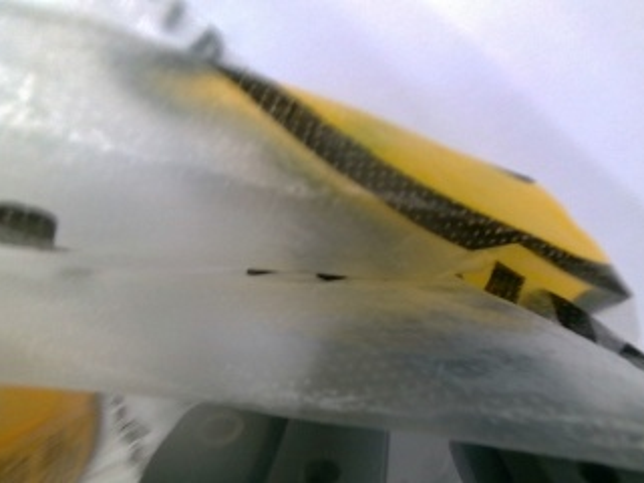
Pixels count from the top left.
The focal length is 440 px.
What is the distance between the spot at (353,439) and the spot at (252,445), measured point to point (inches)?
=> Looks like 0.5 inches.
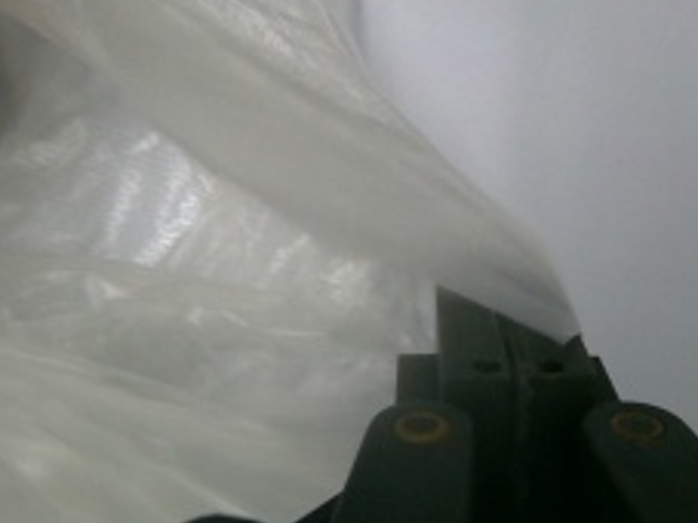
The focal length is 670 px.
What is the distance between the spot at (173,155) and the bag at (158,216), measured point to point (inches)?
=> Looks like 0.6 inches.
